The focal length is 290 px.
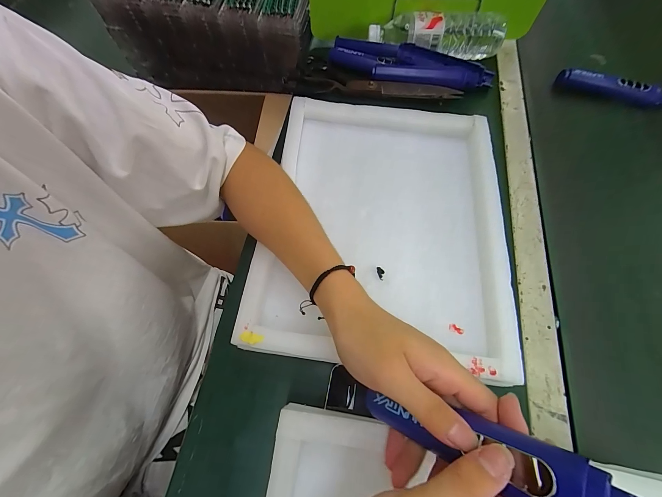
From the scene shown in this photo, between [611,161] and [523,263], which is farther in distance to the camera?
[611,161]

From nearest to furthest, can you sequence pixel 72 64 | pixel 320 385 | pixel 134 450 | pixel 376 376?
pixel 376 376 < pixel 72 64 < pixel 320 385 < pixel 134 450

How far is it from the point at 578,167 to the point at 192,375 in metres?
0.830

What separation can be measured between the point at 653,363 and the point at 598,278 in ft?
0.601

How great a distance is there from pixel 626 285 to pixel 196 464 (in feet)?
2.675

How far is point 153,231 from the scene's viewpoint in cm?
33.6

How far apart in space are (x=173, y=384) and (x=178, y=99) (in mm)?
375

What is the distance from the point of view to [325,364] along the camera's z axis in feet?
1.041

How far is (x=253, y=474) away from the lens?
0.932ft

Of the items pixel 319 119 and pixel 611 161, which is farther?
pixel 611 161

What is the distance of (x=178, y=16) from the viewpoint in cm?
75.9

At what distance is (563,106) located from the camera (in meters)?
0.535

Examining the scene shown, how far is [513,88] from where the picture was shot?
506 mm

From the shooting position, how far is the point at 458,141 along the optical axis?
0.407 meters

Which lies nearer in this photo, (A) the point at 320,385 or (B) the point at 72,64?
(B) the point at 72,64

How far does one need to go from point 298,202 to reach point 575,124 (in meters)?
0.590

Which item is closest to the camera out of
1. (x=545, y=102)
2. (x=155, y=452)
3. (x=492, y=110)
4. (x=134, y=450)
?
(x=134, y=450)

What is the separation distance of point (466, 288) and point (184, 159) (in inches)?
13.22

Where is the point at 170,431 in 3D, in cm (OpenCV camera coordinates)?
(-24.2, 27.5, 43.1)

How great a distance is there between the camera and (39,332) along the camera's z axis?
22.6 cm

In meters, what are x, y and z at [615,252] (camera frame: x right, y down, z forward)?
(0.580, 0.007, 0.584)

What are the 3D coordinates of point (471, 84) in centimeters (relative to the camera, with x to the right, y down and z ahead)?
(23.8, -27.8, 48.6)

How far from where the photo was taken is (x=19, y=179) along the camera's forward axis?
19.3cm
